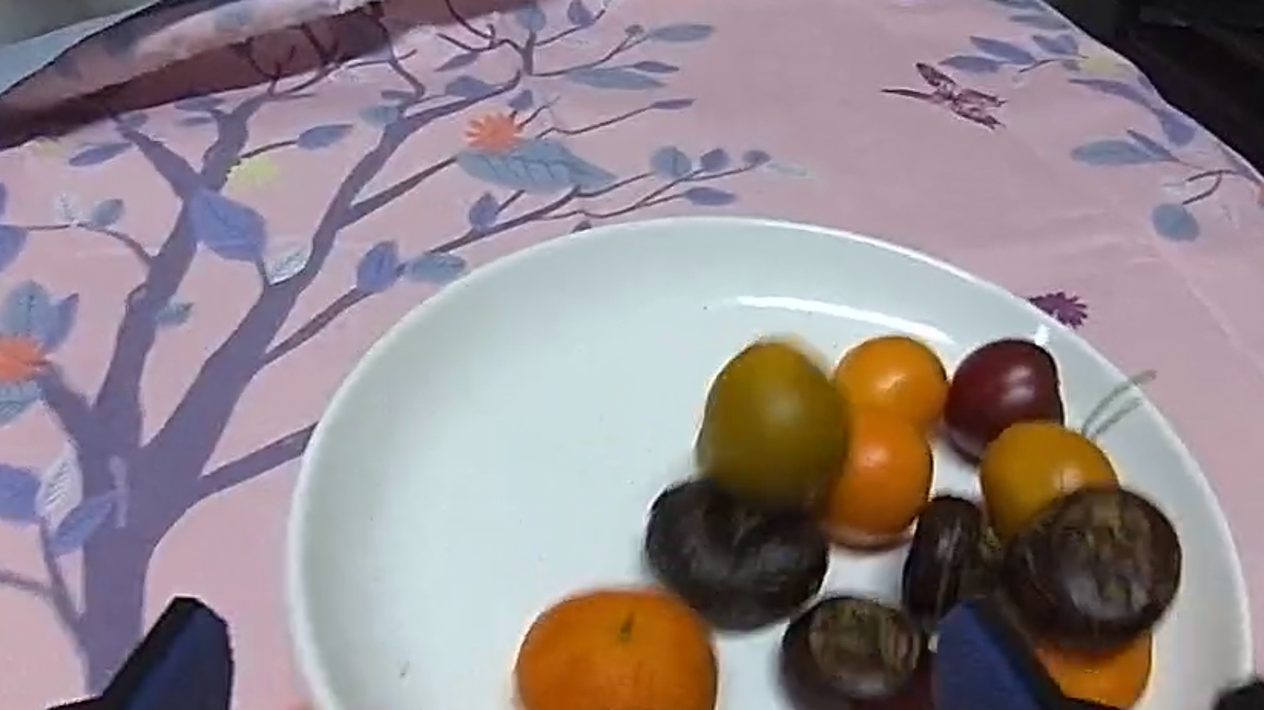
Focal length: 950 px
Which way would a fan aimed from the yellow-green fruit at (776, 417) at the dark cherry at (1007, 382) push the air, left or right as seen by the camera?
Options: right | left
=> right
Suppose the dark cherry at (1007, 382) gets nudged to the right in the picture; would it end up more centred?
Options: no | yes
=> no
